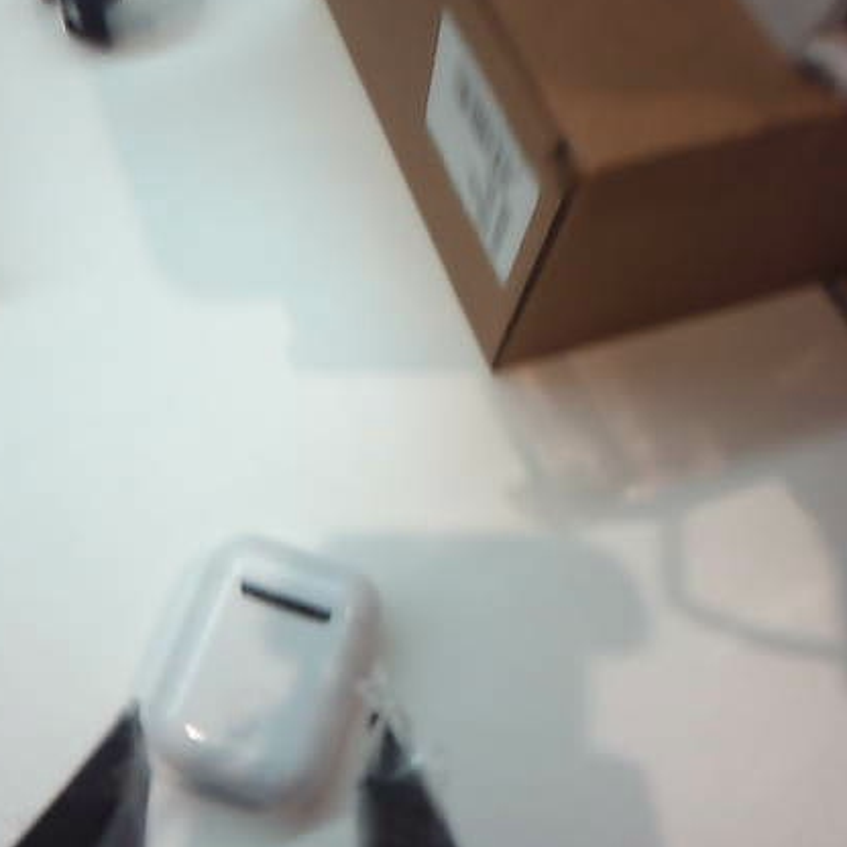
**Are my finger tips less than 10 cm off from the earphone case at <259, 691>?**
nope

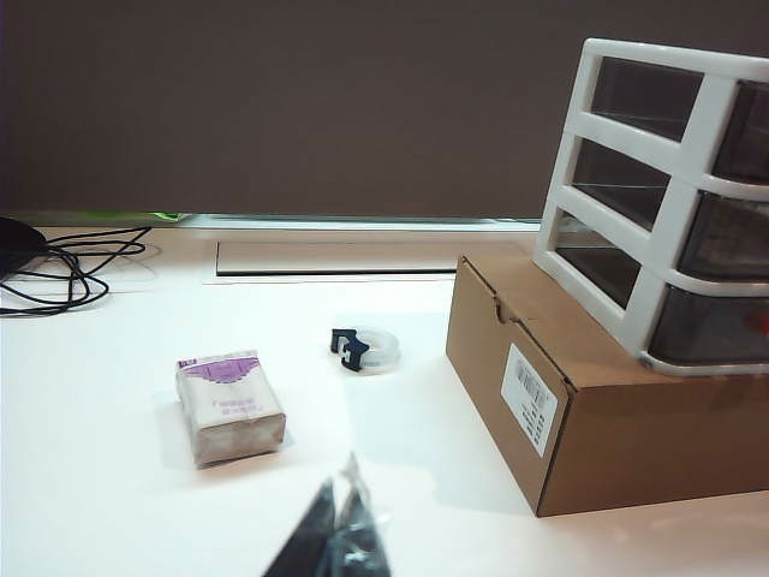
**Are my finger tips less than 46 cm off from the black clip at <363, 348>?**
yep

